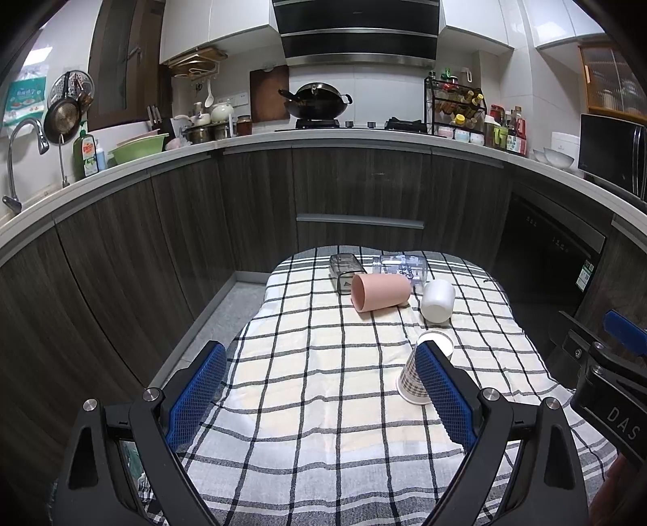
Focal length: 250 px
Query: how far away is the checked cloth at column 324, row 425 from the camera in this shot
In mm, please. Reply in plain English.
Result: Measured from the camera, the checked cloth at column 324, row 425 is 282 millimeters away.
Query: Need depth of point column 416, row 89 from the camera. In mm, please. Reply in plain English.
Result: Looking through the camera, point column 416, row 89 is about 1101 millimeters away.
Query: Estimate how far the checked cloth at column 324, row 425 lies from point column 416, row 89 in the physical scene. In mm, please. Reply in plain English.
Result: From point column 416, row 89 to the checked cloth at column 324, row 425 it is 1641 millimeters.
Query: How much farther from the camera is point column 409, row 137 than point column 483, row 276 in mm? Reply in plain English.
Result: How much farther point column 409, row 137 is than point column 483, row 276 from the camera: 250 millimeters.
